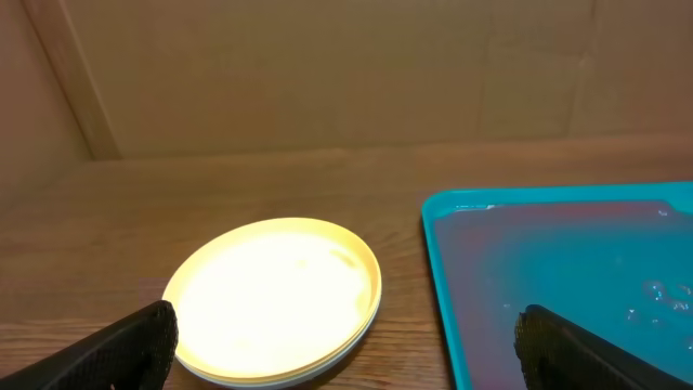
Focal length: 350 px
What is the projected distance from the fingertips to the plates near <347, 346> along the approach direction? Report lengths in cm. Around 10.7 centimeters.
To aim at the plates near <347, 346>, must I shift up or down in what my camera sees? Down.
